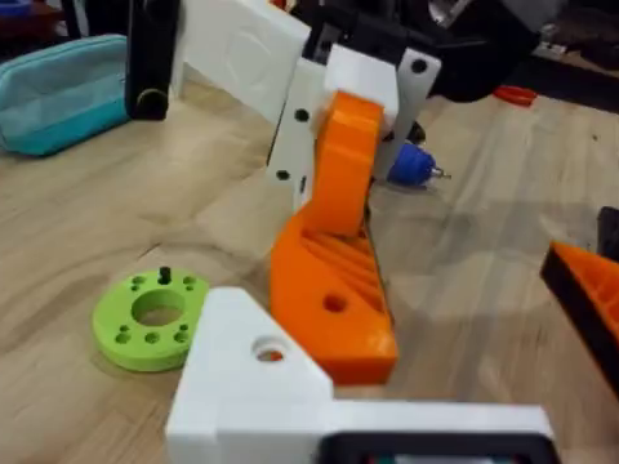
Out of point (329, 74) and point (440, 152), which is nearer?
point (329, 74)

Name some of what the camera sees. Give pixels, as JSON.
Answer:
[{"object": "holder", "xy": [262, 374]}]

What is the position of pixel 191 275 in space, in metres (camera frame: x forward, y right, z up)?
(0.383, -0.095, -0.035)

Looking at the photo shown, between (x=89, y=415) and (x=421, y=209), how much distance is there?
376mm

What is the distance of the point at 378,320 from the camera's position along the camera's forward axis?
5.50 inches

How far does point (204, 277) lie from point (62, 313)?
0.110 m

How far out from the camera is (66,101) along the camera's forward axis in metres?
0.569

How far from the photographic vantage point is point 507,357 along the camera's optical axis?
14.38 inches

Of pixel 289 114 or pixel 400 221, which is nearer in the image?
pixel 289 114

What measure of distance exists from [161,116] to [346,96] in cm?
18.3

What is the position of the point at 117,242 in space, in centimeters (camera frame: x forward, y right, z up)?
(44.0, -17.6, -1.0)

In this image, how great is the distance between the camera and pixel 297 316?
14.1cm

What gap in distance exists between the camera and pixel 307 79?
0.756 feet

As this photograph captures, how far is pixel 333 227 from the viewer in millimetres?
170

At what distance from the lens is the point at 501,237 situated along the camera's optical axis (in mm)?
496

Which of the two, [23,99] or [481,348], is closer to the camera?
[481,348]

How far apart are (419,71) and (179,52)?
153 millimetres

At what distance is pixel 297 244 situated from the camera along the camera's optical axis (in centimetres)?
16.6
